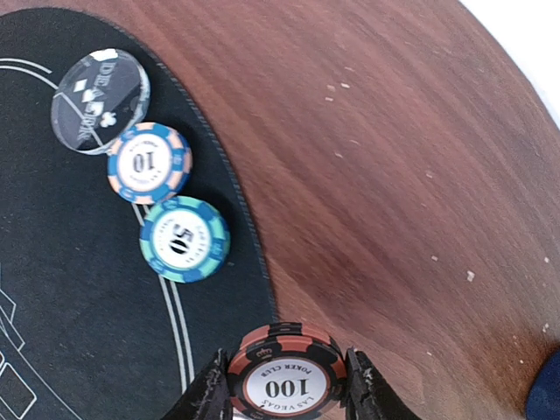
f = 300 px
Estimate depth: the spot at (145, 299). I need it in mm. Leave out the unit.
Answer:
136
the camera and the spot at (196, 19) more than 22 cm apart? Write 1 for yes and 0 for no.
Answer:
0
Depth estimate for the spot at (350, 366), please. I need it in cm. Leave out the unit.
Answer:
8.3
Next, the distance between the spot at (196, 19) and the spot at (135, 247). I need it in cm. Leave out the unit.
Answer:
13.3
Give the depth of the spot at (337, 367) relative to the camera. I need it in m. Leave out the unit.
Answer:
0.083
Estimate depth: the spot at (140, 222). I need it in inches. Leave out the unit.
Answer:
5.4
